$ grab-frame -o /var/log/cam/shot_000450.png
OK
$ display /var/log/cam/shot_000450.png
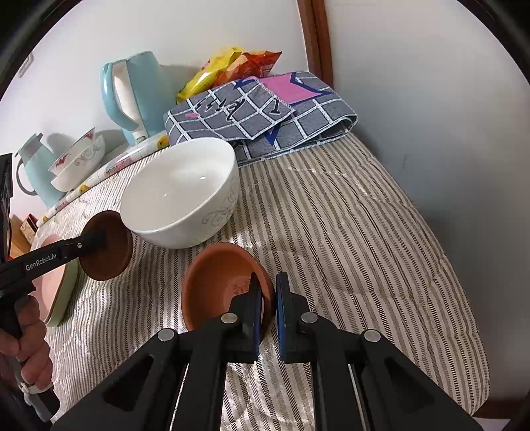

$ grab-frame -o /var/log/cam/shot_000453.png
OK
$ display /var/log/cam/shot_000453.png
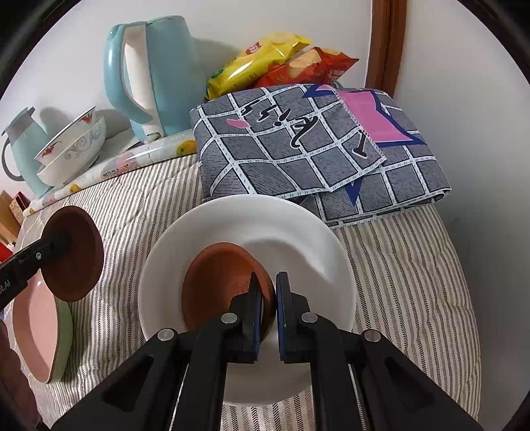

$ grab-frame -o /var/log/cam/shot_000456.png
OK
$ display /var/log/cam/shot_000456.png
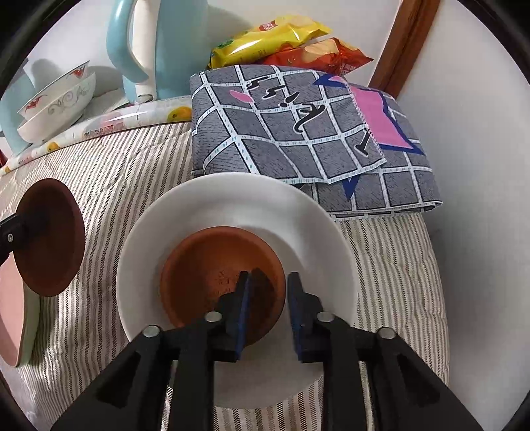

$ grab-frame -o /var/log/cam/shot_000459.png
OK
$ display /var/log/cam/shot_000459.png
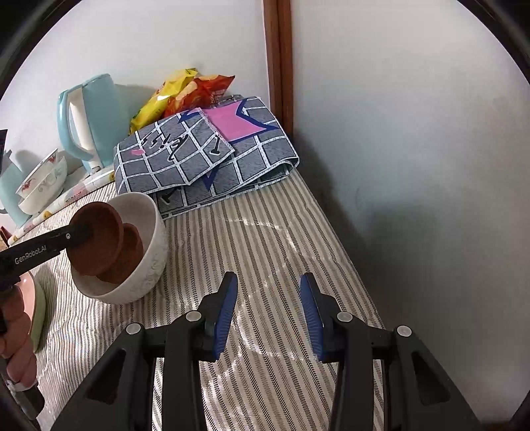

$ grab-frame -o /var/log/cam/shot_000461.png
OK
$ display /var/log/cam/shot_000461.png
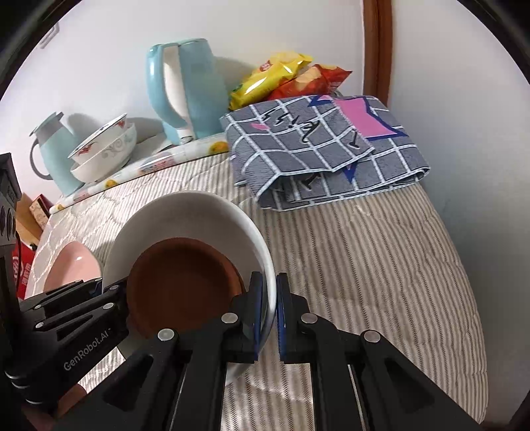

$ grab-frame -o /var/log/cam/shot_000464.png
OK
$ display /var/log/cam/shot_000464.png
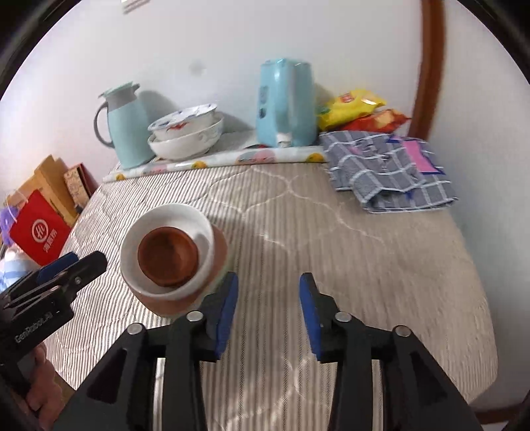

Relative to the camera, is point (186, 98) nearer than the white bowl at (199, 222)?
No.
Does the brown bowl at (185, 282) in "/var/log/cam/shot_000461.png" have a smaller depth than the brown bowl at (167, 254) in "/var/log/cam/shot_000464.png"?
Yes.
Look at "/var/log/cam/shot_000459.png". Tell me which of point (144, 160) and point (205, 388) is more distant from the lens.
point (144, 160)
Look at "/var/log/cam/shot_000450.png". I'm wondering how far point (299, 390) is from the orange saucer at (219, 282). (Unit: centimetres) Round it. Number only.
10
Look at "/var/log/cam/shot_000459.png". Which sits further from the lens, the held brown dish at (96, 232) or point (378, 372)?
held brown dish at (96, 232)
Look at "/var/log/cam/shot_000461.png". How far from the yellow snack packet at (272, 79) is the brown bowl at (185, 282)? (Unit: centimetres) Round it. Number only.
36
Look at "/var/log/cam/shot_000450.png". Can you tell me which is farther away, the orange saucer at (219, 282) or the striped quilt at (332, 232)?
striped quilt
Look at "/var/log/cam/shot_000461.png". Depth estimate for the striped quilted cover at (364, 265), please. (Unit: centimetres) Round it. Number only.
19
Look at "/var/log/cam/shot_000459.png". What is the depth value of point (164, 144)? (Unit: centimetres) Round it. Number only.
27
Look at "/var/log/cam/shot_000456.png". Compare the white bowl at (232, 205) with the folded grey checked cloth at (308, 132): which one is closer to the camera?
white bowl
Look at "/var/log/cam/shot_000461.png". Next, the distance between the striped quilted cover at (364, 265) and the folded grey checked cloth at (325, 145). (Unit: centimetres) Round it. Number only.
16
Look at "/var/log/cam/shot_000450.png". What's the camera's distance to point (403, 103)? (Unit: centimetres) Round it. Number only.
24
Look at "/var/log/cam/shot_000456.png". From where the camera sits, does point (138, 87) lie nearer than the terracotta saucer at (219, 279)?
No.
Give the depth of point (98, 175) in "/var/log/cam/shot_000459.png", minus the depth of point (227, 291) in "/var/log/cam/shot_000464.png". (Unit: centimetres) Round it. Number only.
18
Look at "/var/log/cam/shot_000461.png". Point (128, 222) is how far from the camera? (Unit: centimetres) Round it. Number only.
12
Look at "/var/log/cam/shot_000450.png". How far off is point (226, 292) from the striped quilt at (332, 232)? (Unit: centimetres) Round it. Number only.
10
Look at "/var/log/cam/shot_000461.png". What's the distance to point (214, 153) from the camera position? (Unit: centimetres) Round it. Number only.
32
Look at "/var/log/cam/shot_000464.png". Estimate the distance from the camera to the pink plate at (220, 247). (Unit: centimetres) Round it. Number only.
25
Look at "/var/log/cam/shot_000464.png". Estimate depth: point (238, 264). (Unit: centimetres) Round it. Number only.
27
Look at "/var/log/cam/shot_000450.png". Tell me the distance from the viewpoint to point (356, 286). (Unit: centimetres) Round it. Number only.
14
